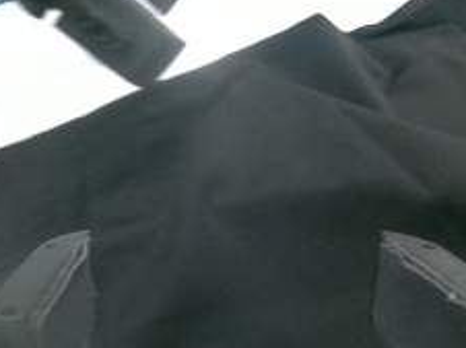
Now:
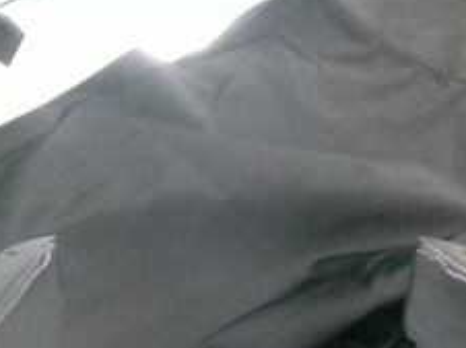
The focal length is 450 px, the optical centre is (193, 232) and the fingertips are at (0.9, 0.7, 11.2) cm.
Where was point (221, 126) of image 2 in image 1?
[401, 115]
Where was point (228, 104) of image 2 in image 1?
[407, 90]
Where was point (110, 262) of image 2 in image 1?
[292, 251]
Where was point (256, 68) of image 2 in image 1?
[437, 55]
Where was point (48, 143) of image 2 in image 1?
[215, 108]
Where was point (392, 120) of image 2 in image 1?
out of view
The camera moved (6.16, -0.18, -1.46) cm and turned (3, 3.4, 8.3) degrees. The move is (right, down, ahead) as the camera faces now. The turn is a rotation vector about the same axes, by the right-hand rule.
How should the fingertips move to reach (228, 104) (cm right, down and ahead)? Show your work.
In image 1: (407, 90)
Lens distortion: small
Without the rotation = (407, 90) rotated by (-3, -3.4, -8.3) degrees = (352, 92)
Parallax in x = 352 - 228 = 124 px
Pixels from centre = 352 - 193 = 159 px
Depth = (focal length * move right - pixels from centre * move ahead) / parallax = (450 * 6.16 - 159 * (-1.46)) / 124 = (2772 - (-232.14)) / 124 = 3004.14 / 124 = 24.2 cm
Right of the camera = (x - centre x) * depth / focal length = (228 - 193) * 24.2 / 450 = 1.9 cm
Down from the camera = (y - centre y) * depth / focal length = (104 - 232) * 24.2 / 450 = -6.9 cm
Offset = (right, down, depth) - fingertips = (1.9, -6.9, 24.2) - (0.9, 0.7, 11.2) = (1.0, -7.6, 13.0) cm
Between the fingers? no
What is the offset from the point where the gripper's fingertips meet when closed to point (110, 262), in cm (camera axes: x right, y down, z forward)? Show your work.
In image 1: (292, 251)
Lens distortion: small
Without the rotation = (292, 251) rotated by (-3, -3.4, -8.3) degrees = (268, 262)
Parallax in x = 268 - 110 = 158 px
Pixels from centre = 268 - 193 = 75 px
Depth = (focal length * move right - pixels from centre * move ahead) / parallax = (450 * 6.16 - 75 * (-1.46)) / 158 = (2772 - (-109.5)) / 158 = 2881.5 / 158 = 18.2 cm
Right of the camera = (x - centre x) * depth / focal length = (110 - 193) * 18.2 / 450 = -3.4 cm
Down from the camera = (y - centre y) * depth / focal length = (262 - 232) * 18.2 / 450 = 1.2 cm
Offset = (right, down, depth) - fingertips = (-3.4, 1.2, 18.2) - (0.9, 0.7, 11.2) = (-4.3, 0.5, 7.0) cm
Between the fingers? no
